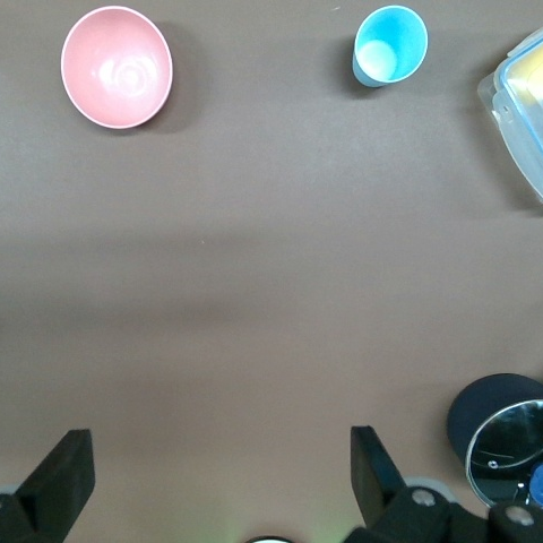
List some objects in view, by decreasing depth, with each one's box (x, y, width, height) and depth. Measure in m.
1. pink bowl: [61, 6, 112, 123], 0.549 m
2. blue cup: [353, 6, 75, 81], 0.522 m

